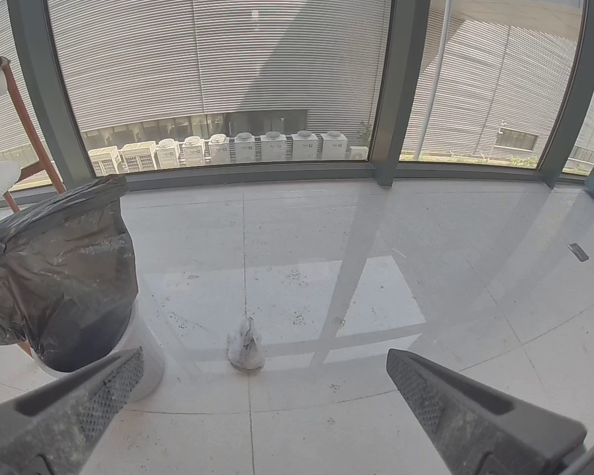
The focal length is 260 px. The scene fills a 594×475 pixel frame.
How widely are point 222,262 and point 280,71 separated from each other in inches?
31.13

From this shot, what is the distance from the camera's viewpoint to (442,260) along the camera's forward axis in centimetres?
86.3

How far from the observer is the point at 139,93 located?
2.821ft

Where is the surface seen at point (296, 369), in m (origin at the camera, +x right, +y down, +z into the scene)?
(0.003, 0.314, 0.574)

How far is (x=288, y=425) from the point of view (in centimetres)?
47.8

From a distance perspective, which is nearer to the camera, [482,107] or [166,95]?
[166,95]

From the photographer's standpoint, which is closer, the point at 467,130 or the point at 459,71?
the point at 459,71

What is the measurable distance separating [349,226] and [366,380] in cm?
56.0

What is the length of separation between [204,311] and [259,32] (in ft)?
3.325

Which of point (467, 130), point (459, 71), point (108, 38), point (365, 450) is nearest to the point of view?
point (365, 450)

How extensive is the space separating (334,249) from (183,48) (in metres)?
0.960

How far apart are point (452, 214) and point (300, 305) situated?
2.726ft

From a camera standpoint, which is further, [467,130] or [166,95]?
[467,130]

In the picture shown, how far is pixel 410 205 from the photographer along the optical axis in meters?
1.099

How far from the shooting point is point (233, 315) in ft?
2.197

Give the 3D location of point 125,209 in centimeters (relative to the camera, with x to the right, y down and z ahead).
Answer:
(-75.4, -12.1, 97.4)

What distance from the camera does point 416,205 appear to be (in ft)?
3.613

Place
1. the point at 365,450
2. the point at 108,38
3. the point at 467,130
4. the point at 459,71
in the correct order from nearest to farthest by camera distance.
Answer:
the point at 365,450, the point at 108,38, the point at 459,71, the point at 467,130

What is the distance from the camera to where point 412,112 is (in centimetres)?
112.6

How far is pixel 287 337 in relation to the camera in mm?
637

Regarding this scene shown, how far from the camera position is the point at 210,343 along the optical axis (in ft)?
1.976

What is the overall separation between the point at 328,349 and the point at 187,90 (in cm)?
107.5

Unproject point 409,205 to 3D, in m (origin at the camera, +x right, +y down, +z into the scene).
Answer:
(0.498, -0.136, 1.093)
